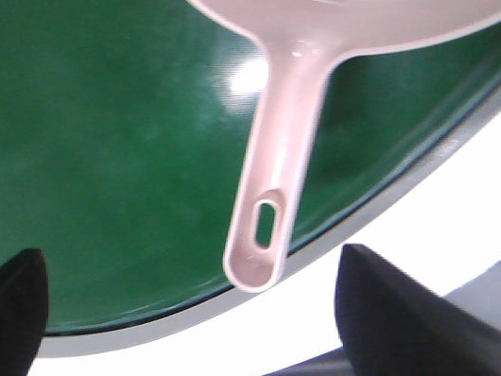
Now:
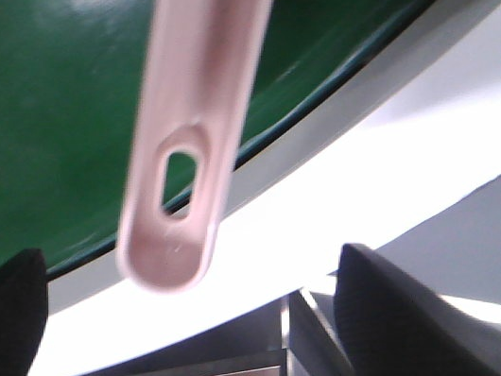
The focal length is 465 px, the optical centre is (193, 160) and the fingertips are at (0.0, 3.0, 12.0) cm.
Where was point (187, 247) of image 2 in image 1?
[265, 265]
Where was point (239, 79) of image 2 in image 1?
[295, 165]
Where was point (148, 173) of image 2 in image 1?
[247, 212]
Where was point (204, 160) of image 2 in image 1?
[280, 210]
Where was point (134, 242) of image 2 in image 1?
[235, 254]
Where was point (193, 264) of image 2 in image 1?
[267, 275]
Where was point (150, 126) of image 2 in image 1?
[249, 183]
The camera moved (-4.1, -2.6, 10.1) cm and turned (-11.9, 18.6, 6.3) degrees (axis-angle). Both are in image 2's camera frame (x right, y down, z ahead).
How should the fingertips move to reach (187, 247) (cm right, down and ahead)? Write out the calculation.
In image 1: (265, 265)
Lens distortion: small
Without the rotation = (265, 265) rotated by (11.9, -18.6, -6.3) degrees = (118, 166)
Disparity in y = 166 − 247 = -81 px
Pixels from centre = 166 − 160 = 6 px
Depth = (focal length × move down − pixels from centre × move ahead) / disparity = (465 × (-2.6) − 6 × 10.1) / (-81) = (-1209 − 60.6) / (-81) = -1269.6 / (-81) = 15.7 cm
Right of the camera = (x − centre x) × depth / focal length = (187 − 193) × 15.7 / 465 = -0.2 cm
Down from the camera = (y − centre y) × depth / focal length = (247 − 160) × 15.7 / 465 = 2.9 cm
Offset = (right, down, depth) − fingertips = (-0.2, 2.9, 15.7) − (0.0, 3.0, 12.0) = (-0.2, -0.1, 3.7) cm
Would the fingertips close on that exact spot? no
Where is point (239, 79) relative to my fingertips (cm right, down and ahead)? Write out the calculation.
In image 1: (295, 165)
Lens distortion: small
Without the rotation = (295, 165) rotated by (11.9, -18.6, -6.3) degrees = (137, 64)
Disparity in x = 137 − 239 = -102 px
Pixels from centre = 137 − 193 = -56 px
Depth = (focal length × move right − pixels from centre × move ahead) / disparity = (465 × (-4.1) − (-56) × 10.1) / (-102) = (-1906.5 − (-565.6)) / (-102) = -1340.9 / (-102) = 13.1 cm
Right of the camera = (x − centre x) × depth / focal length = (239 − 193) × 13.1 / 465 = 1.3 cm
Down from the camera = (y − centre y) × depth / focal length = (79 − 160) × 13.1 / 465 = -2.3 cm
Offset = (right, down, depth) − fingertips = (1.3, -2.3, 13.1) − (0.0, 3.0, 12.0) = (1.3, -5.3, 1.1) cm
Would the fingertips close on that exact spot? no
